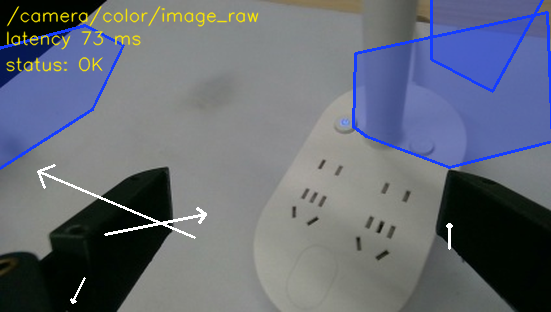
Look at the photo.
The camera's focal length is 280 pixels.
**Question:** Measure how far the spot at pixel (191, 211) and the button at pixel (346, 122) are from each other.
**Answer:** The distance is about 145 millimetres.

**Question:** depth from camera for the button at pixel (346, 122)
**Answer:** I'd estimate 201 millimetres.

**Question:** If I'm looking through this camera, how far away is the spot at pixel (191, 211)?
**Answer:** Around 239 millimetres.

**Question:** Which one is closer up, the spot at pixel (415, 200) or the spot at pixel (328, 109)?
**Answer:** It looks like the spot at pixel (415, 200) is nearer.

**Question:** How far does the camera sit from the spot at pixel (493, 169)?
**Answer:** 186 millimetres.

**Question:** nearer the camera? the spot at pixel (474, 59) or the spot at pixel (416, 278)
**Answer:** The spot at pixel (416, 278) sits closer.

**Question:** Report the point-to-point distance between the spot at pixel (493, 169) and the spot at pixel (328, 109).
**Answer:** About 117 millimetres apart.

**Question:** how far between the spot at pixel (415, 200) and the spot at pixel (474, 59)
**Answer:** Close to 154 millimetres.

